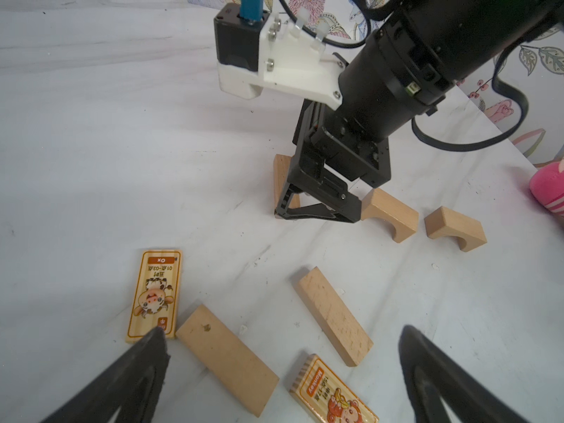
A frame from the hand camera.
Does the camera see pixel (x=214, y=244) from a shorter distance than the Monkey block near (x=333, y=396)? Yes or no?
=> no
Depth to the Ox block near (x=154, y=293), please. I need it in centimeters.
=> about 17.3 cm
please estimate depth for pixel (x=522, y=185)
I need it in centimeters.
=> about 45.1 cm
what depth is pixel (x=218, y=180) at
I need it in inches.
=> about 10.0 in
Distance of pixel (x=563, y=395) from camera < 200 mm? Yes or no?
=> no
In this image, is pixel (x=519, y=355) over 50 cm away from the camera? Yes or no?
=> no
